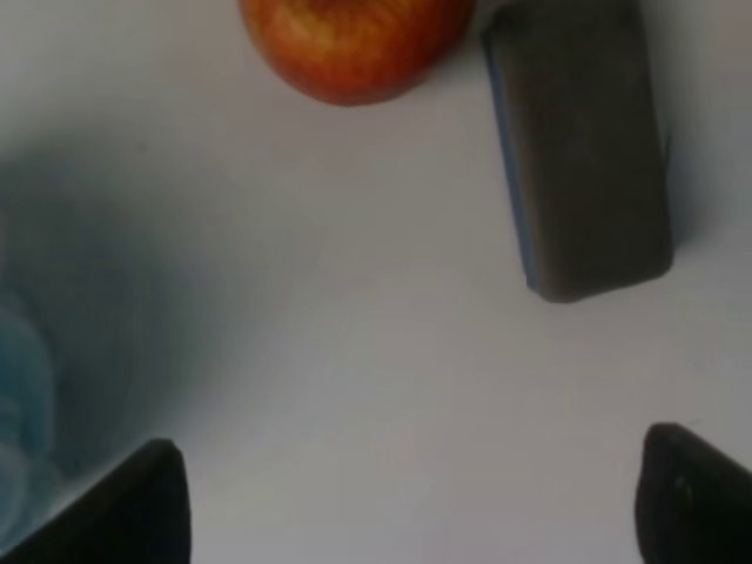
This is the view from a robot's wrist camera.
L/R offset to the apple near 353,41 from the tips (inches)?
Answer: 0.4 in to the left
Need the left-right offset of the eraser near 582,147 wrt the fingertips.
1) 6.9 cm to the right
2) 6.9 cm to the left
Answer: 1
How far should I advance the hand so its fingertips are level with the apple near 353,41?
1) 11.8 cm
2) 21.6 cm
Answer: 1
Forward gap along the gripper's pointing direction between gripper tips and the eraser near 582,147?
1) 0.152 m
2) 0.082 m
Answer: 1
